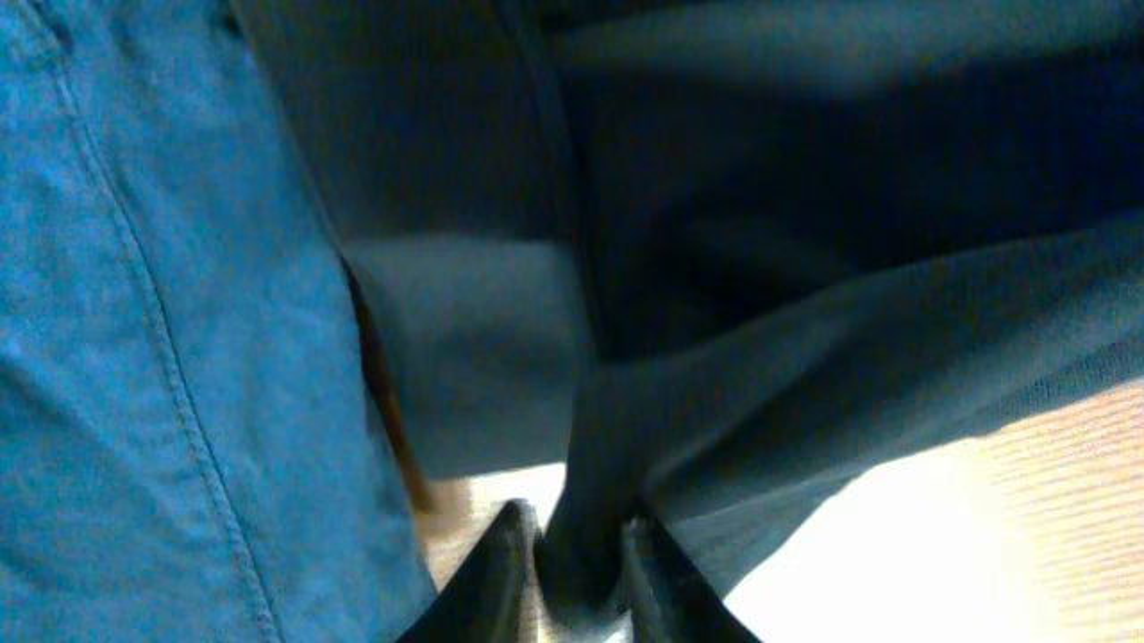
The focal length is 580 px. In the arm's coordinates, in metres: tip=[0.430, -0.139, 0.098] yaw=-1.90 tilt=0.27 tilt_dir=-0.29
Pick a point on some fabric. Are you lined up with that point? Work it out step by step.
Fabric: pixel (208, 524)
Where the gripper would land: (576, 381)
Offset right in the picture ≈ -0.081 m
Offset up in the picture ≈ -0.018 m
Picture right, in the arm's axes = (cos(yaw), sin(yaw)) = (cos(-1.90), sin(-1.90)) = (-0.323, -0.946)
Picture up, in the arm's axes = (-sin(yaw), cos(yaw)) = (0.946, -0.323)
Move = offset right × picture right + offset up × picture up = -0.081 × (-0.323, -0.946) + (-0.018) × (0.946, -0.323) = (0.009, 0.082) m
Target = tip + move = (0.430, -0.139) + (0.009, 0.082) = (0.439, -0.057) m
Length of the move = √(0.009² + 0.082²) = 0.082 m
Lined up (within 0.02 m)? 0.082 ≥ 0.02, so no
